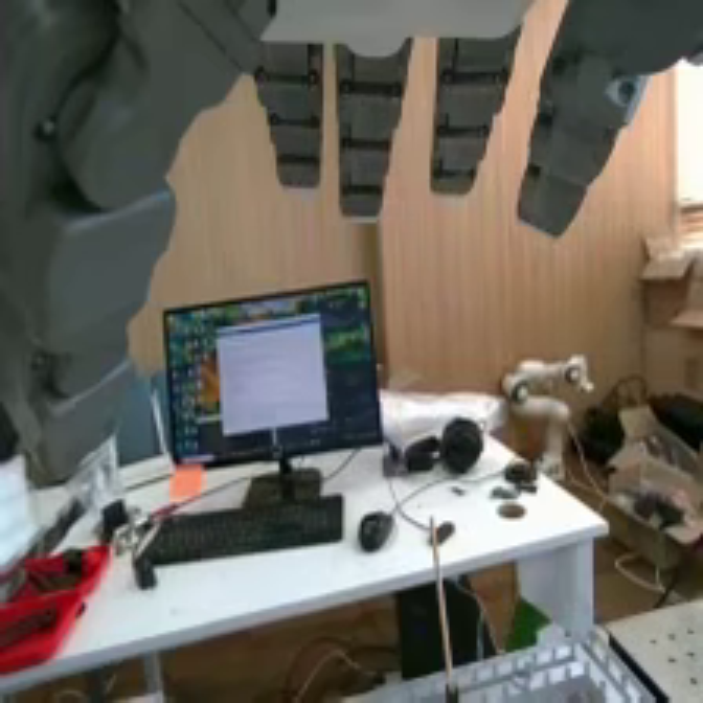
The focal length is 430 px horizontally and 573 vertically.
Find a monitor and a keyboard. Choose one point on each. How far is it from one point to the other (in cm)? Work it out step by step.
Monitor: pixel (280, 378), depth ≈ 111.0 cm
Keyboard: pixel (321, 522), depth ≈ 95.2 cm
Difference across the image ≈ 26.1 cm
Depth difference = 111.0 − 95.2 = 15.8 cm
Total distance = √(difference across the image² + depth difference²) = √(26.1² + 15.8²) = 30.5 cm
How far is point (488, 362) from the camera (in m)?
2.851
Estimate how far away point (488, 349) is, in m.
2.847
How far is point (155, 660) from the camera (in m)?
1.367
